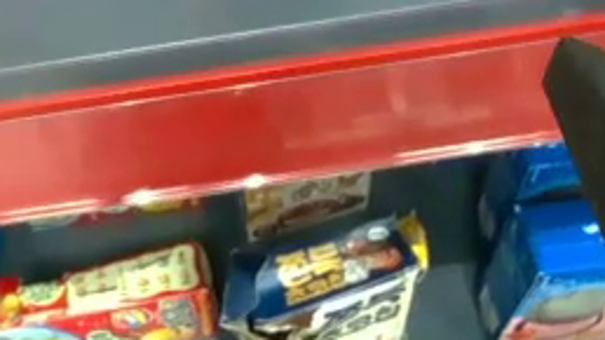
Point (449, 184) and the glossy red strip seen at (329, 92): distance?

0.424 metres

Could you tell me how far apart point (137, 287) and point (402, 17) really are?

0.321 metres

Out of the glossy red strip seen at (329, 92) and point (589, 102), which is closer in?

point (589, 102)

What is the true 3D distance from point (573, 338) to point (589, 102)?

0.512 metres

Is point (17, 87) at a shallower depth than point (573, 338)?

yes

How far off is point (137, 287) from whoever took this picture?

0.496 metres

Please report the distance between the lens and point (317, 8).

0.232 metres

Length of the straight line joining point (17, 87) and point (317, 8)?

0.092 metres

